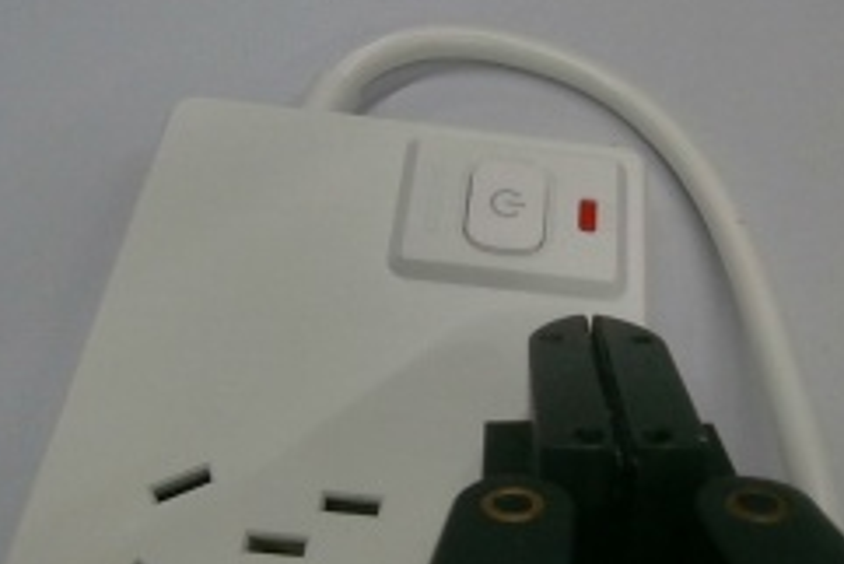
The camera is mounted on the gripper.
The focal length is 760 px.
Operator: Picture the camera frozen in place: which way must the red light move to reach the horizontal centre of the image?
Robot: left
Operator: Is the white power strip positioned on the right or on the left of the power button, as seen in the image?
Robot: left
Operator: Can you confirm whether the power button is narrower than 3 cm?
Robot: yes
